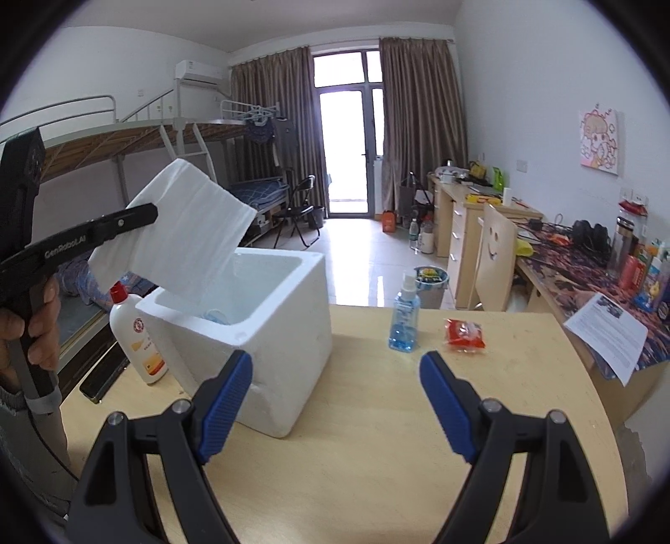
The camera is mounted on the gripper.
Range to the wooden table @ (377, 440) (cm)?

25.2

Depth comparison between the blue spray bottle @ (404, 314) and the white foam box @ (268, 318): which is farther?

blue spray bottle

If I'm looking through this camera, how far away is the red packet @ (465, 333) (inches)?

14.1

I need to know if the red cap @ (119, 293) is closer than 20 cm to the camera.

No

